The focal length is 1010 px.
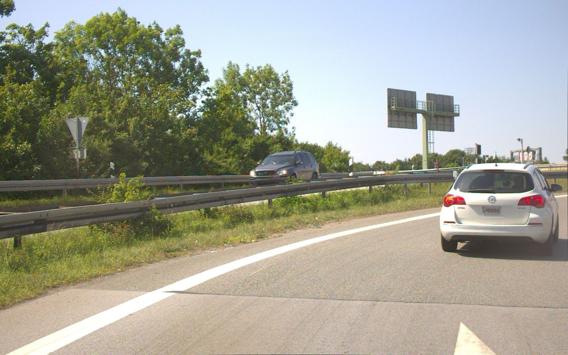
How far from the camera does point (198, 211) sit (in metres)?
22.1

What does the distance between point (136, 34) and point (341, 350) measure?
45.3 m

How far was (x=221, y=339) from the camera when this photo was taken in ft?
28.0

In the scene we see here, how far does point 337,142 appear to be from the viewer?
71.8 metres

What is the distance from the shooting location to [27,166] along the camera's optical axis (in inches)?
1340

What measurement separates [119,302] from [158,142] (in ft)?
106

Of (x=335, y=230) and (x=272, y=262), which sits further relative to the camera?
(x=335, y=230)

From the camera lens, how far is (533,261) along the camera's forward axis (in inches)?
613

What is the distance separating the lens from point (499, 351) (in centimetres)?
825

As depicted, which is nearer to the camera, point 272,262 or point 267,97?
point 272,262

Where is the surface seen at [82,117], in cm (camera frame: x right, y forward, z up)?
(-731, 3707, 206)

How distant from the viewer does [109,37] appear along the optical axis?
169ft

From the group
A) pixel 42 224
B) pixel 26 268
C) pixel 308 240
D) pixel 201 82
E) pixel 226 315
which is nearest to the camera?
pixel 226 315

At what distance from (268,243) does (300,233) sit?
2438 millimetres

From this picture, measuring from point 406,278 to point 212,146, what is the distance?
3621 centimetres

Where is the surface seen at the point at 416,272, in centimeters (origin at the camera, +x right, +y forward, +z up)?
(184, 1386, -134)

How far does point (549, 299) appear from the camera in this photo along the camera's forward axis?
11.4 metres

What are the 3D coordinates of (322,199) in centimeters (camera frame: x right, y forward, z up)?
(115, 2861, -71)

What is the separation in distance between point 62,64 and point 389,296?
34356 mm

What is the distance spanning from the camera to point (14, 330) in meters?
8.79

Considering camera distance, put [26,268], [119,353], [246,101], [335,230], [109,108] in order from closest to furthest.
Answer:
[119,353] → [26,268] → [335,230] → [109,108] → [246,101]

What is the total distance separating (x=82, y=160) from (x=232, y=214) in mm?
16102

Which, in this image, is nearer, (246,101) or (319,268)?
(319,268)
